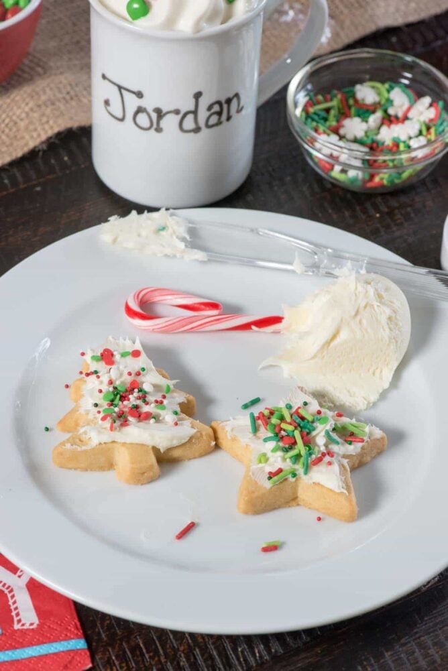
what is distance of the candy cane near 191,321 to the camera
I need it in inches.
24.6 in from the camera.

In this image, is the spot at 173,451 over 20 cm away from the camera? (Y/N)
Y

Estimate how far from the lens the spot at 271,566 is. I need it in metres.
0.546 m, roughly.

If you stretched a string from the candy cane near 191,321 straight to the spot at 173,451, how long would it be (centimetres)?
About 7.6 cm.

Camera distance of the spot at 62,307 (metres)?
0.630 m.

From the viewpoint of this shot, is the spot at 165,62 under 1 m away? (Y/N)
Y

